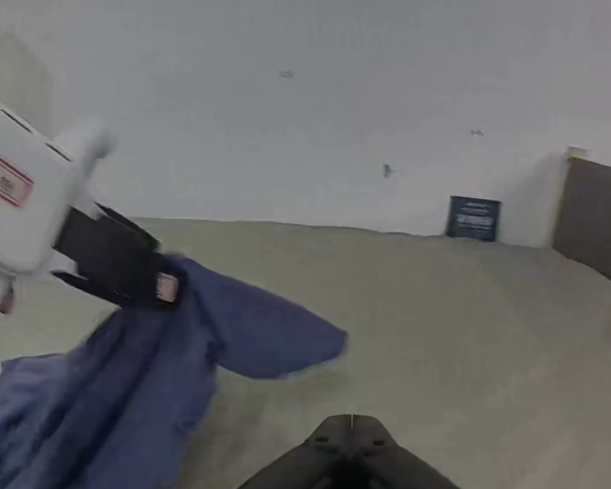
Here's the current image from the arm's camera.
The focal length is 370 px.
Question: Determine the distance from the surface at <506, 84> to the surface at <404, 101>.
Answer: Roughly 13.0 inches.

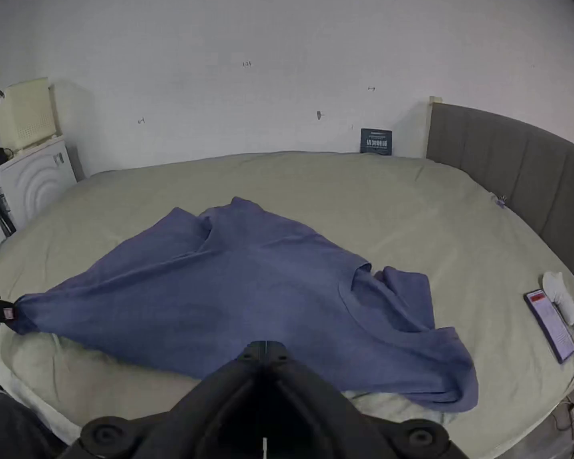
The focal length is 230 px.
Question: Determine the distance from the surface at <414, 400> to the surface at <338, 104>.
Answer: Roughly 45.5 inches.

